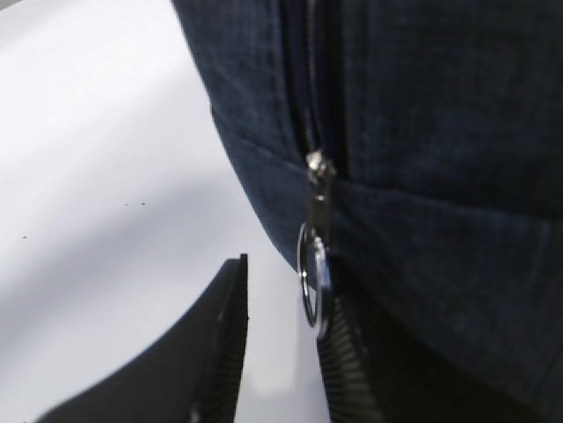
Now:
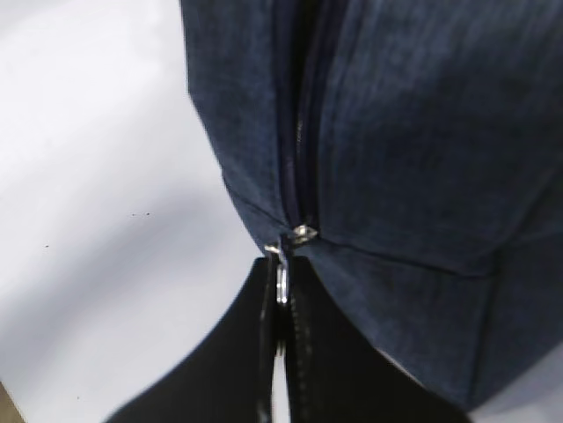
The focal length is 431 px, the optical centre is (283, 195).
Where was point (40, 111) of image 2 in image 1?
[42, 103]
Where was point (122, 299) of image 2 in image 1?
[96, 301]
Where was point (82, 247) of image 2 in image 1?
[60, 240]
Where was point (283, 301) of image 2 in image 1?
moved
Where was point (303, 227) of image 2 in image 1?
[318, 157]
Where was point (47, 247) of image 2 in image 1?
[21, 240]
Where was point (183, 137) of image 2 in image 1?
[190, 124]
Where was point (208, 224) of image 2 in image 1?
[208, 216]
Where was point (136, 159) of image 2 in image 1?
[135, 148]
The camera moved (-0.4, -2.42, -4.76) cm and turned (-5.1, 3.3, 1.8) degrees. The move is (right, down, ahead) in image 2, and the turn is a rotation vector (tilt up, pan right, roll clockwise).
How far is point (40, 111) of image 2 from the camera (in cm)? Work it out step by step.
In image 1: (42, 103)
Lens distortion: small
Without the rotation = (42, 103) rotated by (5.1, -3.3, -1.8) degrees = (-1, 66)
Disparity in y = 66 - 111 = -45 px
Pixels from centre = 66 - 195 = -129 px
Depth = (focal length * move down - pixels from centre * move ahead) / disparity = (431 * (-2.42) - (-129) * (-4.76)) / (-45) = (-1043.02 - 614.04) / (-45) = -1657.06 / (-45) = 36.8 cm
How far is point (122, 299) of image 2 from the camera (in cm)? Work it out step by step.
In image 1: (96, 301)
Lens distortion: small
Without the rotation = (96, 301) rotated by (5.1, -3.3, -1.8) degrees = (72, 270)
Disparity in x = 72 - 122 = -50 px
Pixels from centre = 72 - 283 = -211 px
Depth = (focal length * move right - pixels from centre * move ahead) / disparity = (431 * (-0.4) - (-211) * (-4.76)) / (-50) = (-172.4 - 1004.36) / (-50) = -1176.76 / (-50) = 23.5 cm
